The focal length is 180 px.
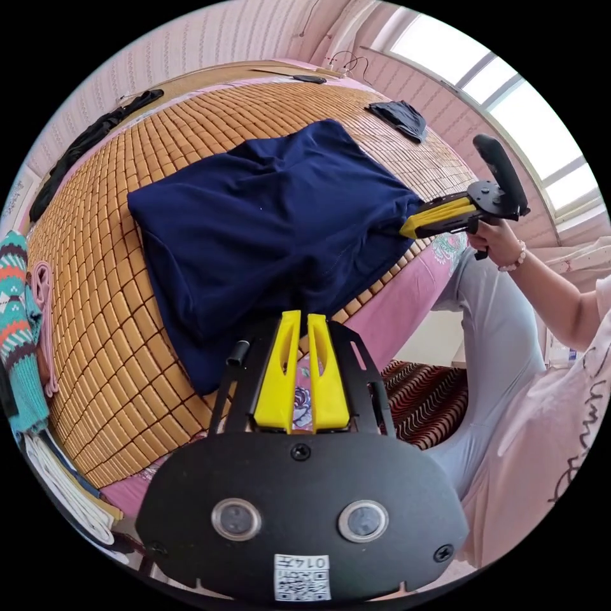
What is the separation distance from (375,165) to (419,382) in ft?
1.821

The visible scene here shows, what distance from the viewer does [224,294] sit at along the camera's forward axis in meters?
0.183

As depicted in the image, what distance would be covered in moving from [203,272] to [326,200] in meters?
0.202

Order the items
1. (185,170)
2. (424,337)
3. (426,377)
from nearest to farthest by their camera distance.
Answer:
(185,170)
(426,377)
(424,337)

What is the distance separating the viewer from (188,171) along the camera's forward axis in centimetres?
19.9

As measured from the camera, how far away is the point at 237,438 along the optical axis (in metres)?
0.048

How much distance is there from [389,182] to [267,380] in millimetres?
399

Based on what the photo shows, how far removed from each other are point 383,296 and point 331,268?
8.8cm

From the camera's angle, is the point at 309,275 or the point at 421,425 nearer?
the point at 309,275

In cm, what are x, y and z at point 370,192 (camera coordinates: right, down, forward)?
(11.3, -21.2, 26.5)

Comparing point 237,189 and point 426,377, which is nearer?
point 237,189

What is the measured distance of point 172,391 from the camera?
0.157 m

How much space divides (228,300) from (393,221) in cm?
27.1

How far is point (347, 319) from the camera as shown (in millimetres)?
223

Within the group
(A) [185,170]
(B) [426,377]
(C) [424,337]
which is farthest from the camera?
(C) [424,337]

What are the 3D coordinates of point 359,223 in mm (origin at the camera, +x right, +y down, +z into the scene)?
(79, -133, 244)

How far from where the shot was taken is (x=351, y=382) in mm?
74

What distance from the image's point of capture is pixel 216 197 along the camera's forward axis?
203 mm

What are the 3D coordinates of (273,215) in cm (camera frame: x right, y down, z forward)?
(-4.4, -12.9, 21.7)

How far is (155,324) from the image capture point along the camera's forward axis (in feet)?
0.538

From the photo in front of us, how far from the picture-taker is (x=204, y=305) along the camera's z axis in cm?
17.6

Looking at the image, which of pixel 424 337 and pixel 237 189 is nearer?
pixel 237 189

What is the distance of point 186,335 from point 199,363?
0.115 feet
